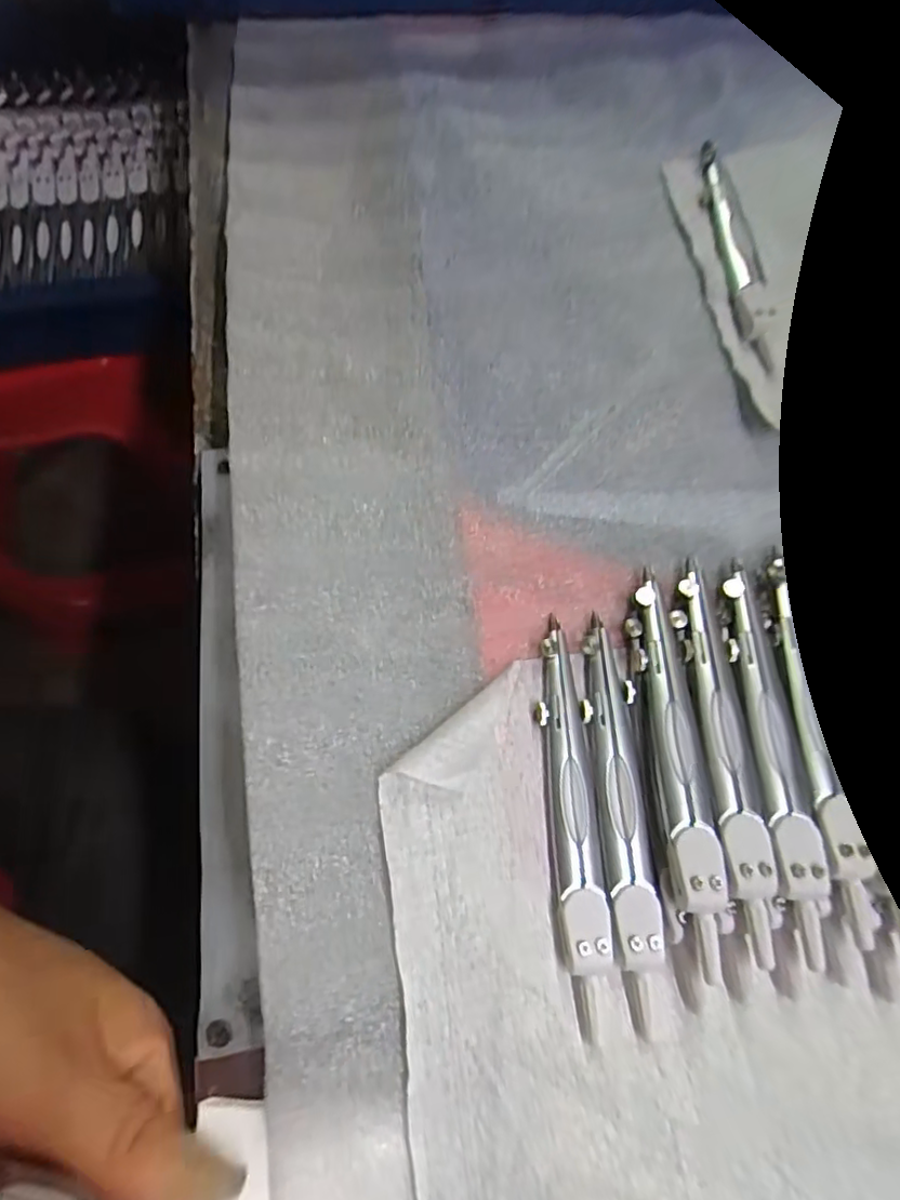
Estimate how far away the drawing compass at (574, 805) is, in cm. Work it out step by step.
Opposite edges: (542, 639), (597, 1044)
Actual size ≈ 13.3 cm
Size in pixels = √((597 − 542)² + (1044 − 639)²) = 409 px
Focal length ≈ 680 px
Distance = focal length × actual size ÷ size in pixels = 680 × 13.3 ÷ 409 = 22.1 cm
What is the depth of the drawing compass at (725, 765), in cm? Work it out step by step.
Opposite edges: (689, 563), (772, 967)
Actual size ≈ 13.5 cm
Size in pixels = √((772 − 689)² + (967 − 563)²) = 412 px
Distance = focal length × actual size ÷ size in pixels = 680 × 13.5 ÷ 412 = 22.3 cm
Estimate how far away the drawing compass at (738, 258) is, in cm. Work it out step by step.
Opposite edges: (700, 150), (773, 374)
Actual size ≈ 10.3 cm
Size in pixels = √((773 − 700)² + (374 − 150)²) = 236 px
Distance = focal length × actual size ÷ size in pixels = 680 × 10.3 ÷ 236 = 29.7 cm
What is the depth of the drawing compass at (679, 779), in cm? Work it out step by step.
Opposite edges: (642, 580), (723, 984)
Actual size ≈ 13.5 cm
Size in pixels = √((723 − 642)² + (984 − 580)²) = 412 px
Distance = focal length × actual size ÷ size in pixels = 680 × 13.5 ÷ 412 = 22.3 cm
